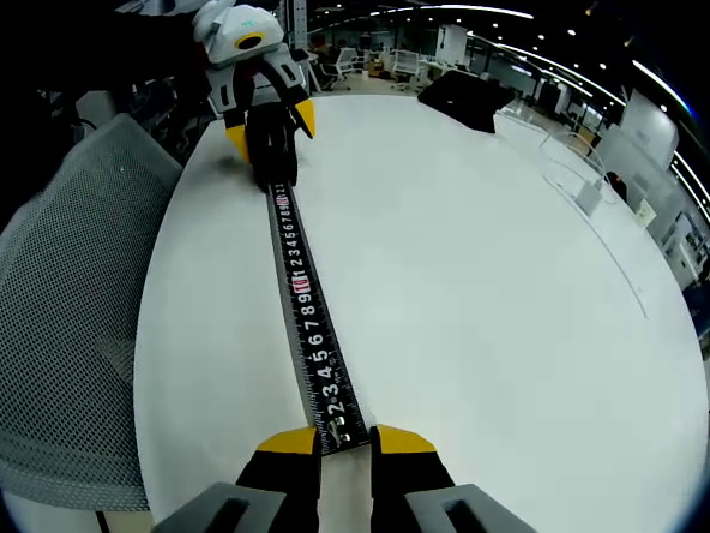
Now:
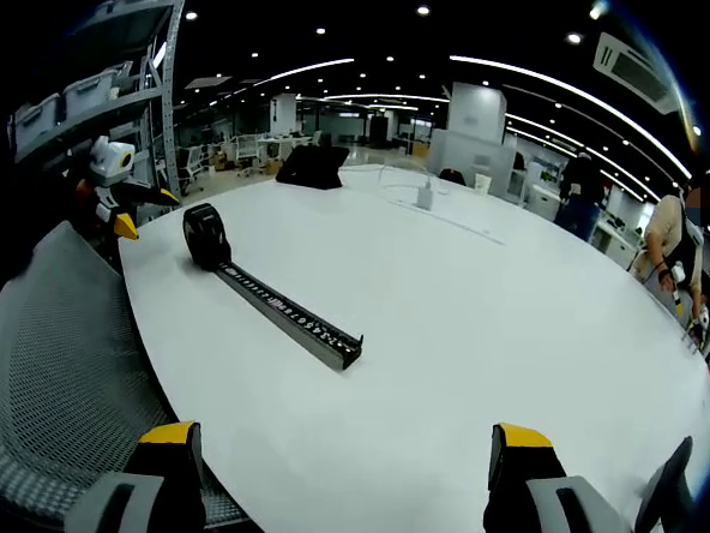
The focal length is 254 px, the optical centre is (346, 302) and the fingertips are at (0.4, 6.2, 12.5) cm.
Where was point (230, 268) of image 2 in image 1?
[285, 196]
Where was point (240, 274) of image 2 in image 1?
[290, 208]
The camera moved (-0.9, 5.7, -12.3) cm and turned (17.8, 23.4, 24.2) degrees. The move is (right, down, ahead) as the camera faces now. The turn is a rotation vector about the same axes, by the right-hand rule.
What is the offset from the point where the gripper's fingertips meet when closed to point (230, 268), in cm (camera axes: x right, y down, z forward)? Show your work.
Same point in image 1: (285, 196)
Lens distortion: small
Without the rotation = (285, 196) rotated by (-17.8, -23.4, -24.2) degrees = (136, 328)
Parallax in x = 136 - 230 = -94 px
Pixels from centre = 136 - 346 = -210 px
Depth = (focal length × move right - pixels from centre × move ahead) / parallax = (254 × (-0.9) - (-210) × (-12.3)) / (-94) = (-228.6 - 2583) / (-94) = -2811.6 / (-94) = 29.9 cm
Right of the camera ≈ -14.7 cm
Down from the camera ≈ -4.3 cm
From the fingertips = (right, down, depth) - fingertips = (-14.7, -4.3, 29.9) - (0.4, 6.2, 12.5) = (-15.1, -10.5, 17.4) cm
Would the fingertips close on that exact spot? no
